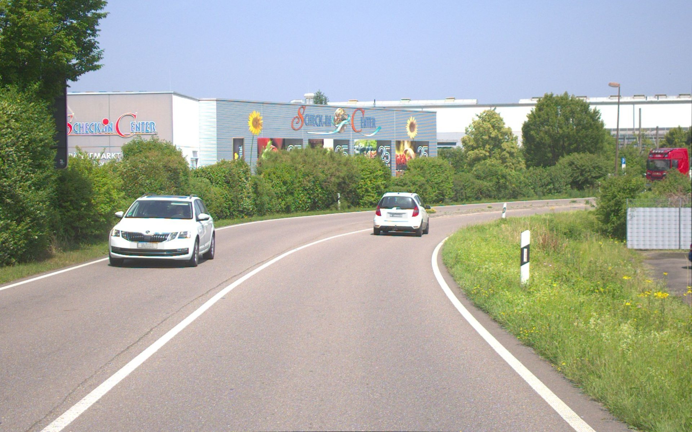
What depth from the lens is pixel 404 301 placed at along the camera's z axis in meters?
18.1

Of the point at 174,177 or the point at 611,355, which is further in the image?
the point at 174,177

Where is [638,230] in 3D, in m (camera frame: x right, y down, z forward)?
(14.45, 0.90, 60.54)

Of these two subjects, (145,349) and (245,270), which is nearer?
(145,349)

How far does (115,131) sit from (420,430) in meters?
66.3

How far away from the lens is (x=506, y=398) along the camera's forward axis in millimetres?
9402

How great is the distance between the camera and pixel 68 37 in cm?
2532

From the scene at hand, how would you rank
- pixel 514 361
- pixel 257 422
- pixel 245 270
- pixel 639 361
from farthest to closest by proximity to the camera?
pixel 245 270
pixel 514 361
pixel 639 361
pixel 257 422

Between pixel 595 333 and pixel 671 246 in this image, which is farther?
pixel 671 246

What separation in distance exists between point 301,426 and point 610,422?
2.13m

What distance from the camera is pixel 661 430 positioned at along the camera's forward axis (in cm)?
785

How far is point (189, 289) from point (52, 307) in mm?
3138

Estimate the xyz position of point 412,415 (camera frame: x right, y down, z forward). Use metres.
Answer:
(0.48, 1.43, 8.74)

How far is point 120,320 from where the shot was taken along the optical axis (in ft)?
49.2

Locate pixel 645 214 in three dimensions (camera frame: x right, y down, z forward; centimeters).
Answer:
(1474, 12, 6038)

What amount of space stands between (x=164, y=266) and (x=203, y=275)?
88.4 inches

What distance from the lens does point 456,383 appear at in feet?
33.6

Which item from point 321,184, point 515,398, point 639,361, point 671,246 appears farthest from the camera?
point 321,184

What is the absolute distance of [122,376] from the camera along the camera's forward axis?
34.6 ft

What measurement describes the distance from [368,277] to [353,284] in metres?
1.94

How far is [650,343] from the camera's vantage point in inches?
450

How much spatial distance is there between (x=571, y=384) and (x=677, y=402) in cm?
200

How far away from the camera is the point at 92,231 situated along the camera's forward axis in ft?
104
